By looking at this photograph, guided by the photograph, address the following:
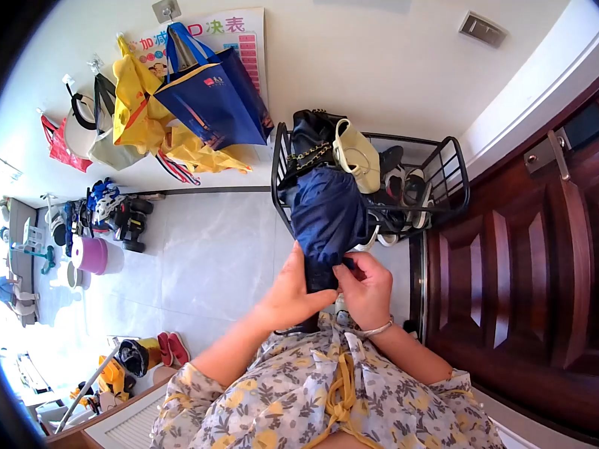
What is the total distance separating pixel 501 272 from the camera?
57.6 cm

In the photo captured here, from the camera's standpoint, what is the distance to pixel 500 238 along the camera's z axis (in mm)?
607

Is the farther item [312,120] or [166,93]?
[312,120]

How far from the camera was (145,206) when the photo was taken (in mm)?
1422

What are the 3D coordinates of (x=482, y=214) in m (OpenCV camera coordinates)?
(0.766, -0.049, 0.741)

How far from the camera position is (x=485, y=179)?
0.69 m

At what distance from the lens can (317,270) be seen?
31.6 centimetres

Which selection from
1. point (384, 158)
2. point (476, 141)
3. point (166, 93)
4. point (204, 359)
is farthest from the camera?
point (384, 158)

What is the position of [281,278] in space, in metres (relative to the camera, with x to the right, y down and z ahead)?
(-0.024, 0.069, 0.290)

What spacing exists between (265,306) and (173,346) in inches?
55.06

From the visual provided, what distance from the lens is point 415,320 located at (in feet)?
3.88

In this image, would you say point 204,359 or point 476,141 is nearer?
point 204,359

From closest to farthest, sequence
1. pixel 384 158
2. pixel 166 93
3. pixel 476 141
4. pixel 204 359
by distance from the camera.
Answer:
pixel 204 359 → pixel 166 93 → pixel 476 141 → pixel 384 158

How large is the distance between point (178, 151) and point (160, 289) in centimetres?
102.4

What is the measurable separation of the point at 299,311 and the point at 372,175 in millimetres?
510

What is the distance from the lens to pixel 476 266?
74.3 cm

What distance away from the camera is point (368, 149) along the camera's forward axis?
0.66m

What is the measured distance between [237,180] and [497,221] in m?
1.23

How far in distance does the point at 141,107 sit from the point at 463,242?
1.36m

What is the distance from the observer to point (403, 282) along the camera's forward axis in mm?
1231

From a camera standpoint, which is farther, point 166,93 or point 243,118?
point 243,118

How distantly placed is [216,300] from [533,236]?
1605mm

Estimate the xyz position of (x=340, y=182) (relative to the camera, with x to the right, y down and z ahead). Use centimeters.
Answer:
(5.0, -5.2, 27.6)
